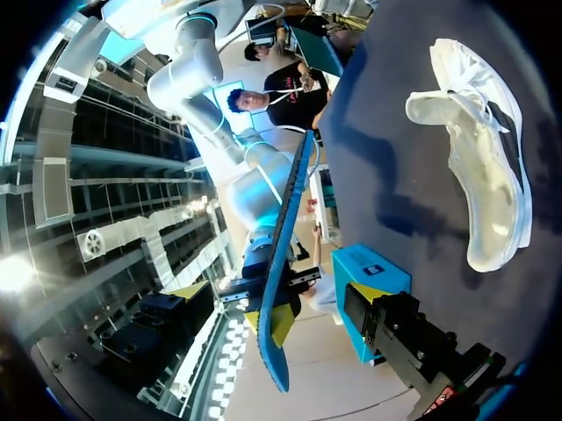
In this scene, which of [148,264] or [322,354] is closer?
[322,354]

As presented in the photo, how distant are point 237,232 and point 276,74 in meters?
2.06

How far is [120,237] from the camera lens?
9.054 ft

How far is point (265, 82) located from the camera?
1.17 meters

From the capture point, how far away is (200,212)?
6.18 metres

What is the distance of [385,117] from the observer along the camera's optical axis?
36.3 cm

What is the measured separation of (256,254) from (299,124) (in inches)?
49.26

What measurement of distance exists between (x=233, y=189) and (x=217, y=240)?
20.236ft

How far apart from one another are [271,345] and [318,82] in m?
1.38

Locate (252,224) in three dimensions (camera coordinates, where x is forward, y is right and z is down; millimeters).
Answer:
(408, -59, 23)

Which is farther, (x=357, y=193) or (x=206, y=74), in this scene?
(x=357, y=193)

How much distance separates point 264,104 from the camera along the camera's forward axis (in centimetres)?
117.8

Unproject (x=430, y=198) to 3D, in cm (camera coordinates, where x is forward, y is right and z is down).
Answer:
(28.0, 30.3, -3.2)

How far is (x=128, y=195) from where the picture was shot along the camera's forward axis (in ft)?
11.94

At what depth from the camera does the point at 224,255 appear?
20.387 feet

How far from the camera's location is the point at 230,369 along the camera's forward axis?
3.19 m

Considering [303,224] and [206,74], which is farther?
[303,224]

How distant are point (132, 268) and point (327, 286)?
4.32m

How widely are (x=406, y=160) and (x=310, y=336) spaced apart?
2.23 m

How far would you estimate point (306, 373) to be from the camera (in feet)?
4.34

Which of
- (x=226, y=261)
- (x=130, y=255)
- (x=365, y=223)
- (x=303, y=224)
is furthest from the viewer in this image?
(x=226, y=261)

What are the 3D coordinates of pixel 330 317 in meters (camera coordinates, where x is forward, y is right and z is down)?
(2.139, 0.683, 1.379)

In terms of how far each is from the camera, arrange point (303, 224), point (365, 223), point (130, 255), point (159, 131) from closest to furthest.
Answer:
point (365, 223) < point (303, 224) < point (130, 255) < point (159, 131)
